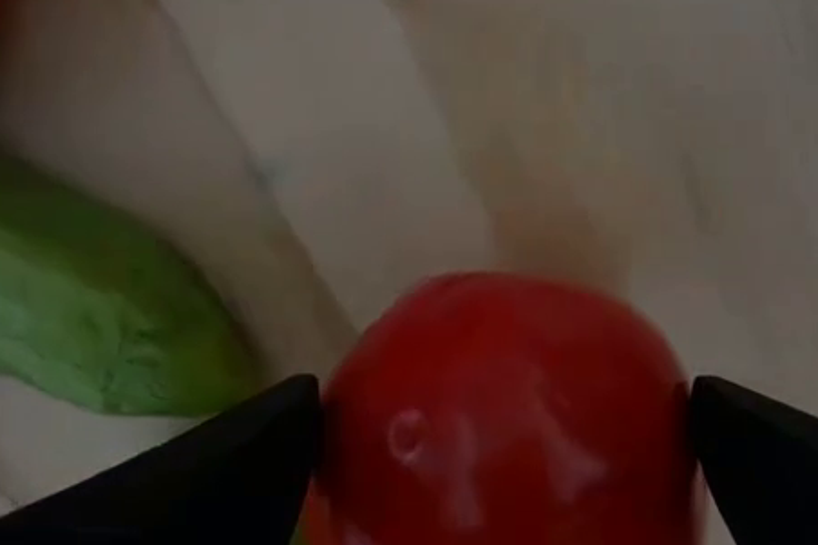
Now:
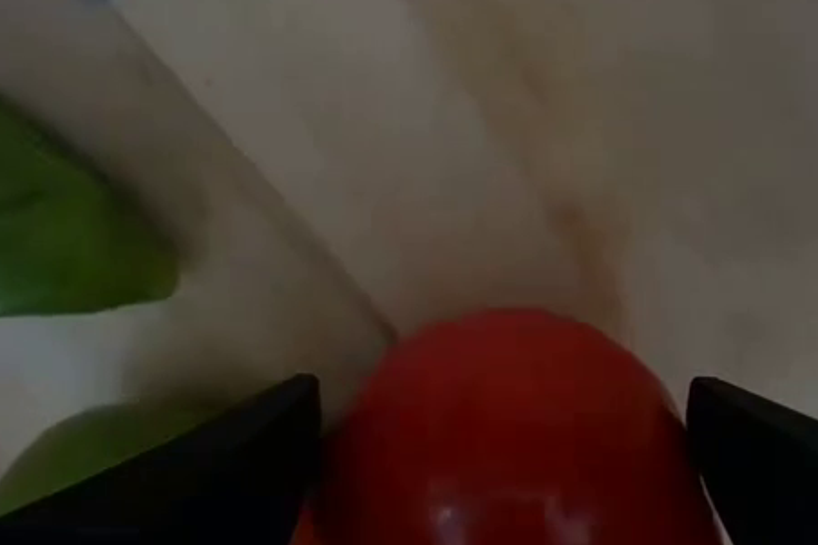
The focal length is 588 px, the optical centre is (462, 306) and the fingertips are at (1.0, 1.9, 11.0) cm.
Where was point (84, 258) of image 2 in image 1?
[207, 376]
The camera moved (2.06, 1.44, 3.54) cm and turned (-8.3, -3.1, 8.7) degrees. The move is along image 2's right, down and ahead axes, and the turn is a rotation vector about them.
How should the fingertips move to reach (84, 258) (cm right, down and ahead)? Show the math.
Match in image 1: (207, 376)
Lens distortion: small
Corrected for the turn = (207, 376) rotated by (8.3, 3.1, -8.7) degrees = (253, 324)
Shift in x = 253 - 84 = 169 px
Pixels from centre = 253 - 462 = -209 px
Depth = (focal length * move right - pixels from centre * move ahead) / shift = (588 * 2.06 - (-209) * 3.54) / 169 = (1211.28 - (-739.86)) / 169 = 1951.14 / 169 = 11.5 cm
Right of the camera = (x - centre x) * depth / focal length = (84 - 462) * 11.5 / 588 = -7.4 cm
Down from the camera = (y - centre y) * depth / focal length = (258 - 306) * 11.5 / 588 = -0.9 cm
From the fingertips = (right, down, depth) - fingertips = (-7.4, -0.9, 11.5) - (1.0, 1.9, 11.0) = (-8.4, -2.8, 0.5) cm
Between the fingers? no
